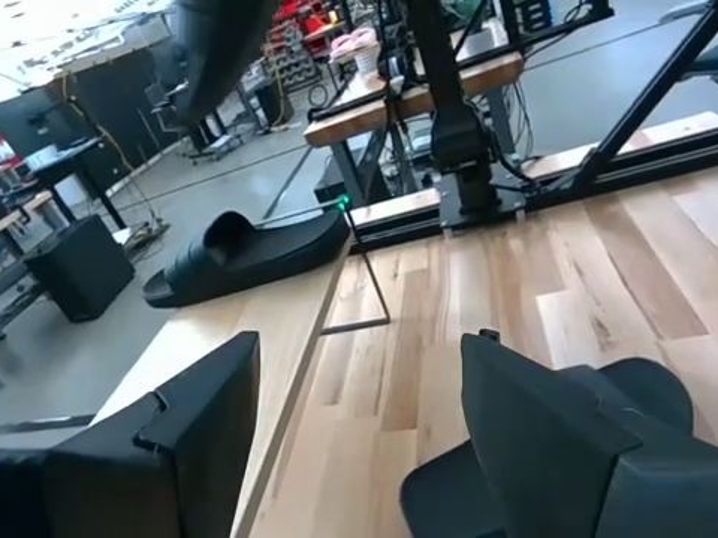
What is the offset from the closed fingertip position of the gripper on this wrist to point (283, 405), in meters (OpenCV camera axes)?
(-0.058, 0.082, 0.246)

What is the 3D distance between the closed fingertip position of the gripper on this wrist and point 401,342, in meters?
0.51

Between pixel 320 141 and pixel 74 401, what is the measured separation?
6.386ft

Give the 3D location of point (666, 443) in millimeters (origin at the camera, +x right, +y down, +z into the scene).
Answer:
(39, 22, 63)

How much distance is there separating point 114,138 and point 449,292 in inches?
189.09

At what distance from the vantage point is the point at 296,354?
40.0 cm

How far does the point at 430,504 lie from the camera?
0.39 m

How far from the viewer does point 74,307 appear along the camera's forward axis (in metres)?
3.31

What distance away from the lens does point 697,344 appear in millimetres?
463

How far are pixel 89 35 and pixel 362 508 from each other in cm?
533.2

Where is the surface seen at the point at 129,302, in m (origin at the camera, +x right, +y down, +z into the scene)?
(-1.683, 0.246, 3.423)

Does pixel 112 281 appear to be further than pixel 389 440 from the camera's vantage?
Yes

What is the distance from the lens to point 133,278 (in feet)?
12.24

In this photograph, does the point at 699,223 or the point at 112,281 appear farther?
the point at 112,281

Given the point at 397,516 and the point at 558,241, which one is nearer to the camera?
the point at 397,516

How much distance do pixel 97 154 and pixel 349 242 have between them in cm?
453.8

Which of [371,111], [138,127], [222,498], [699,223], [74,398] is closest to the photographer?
[222,498]

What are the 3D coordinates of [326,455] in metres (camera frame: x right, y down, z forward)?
(-0.034, 0.194, 0.500)

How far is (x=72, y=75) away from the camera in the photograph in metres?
4.27

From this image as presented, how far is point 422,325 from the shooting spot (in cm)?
62.8

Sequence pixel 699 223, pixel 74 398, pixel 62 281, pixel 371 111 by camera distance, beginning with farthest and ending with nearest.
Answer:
pixel 62 281, pixel 74 398, pixel 371 111, pixel 699 223

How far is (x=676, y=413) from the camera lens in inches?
14.45

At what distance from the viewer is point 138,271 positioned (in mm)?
3797

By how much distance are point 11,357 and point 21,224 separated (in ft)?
3.26

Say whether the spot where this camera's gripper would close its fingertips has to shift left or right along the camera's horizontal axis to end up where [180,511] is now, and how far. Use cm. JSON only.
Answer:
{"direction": "left", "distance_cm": 2.5}

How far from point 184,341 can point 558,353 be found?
38.4cm

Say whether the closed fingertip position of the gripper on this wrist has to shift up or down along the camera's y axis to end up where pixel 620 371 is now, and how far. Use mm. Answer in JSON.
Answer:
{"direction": "down", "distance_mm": 67}
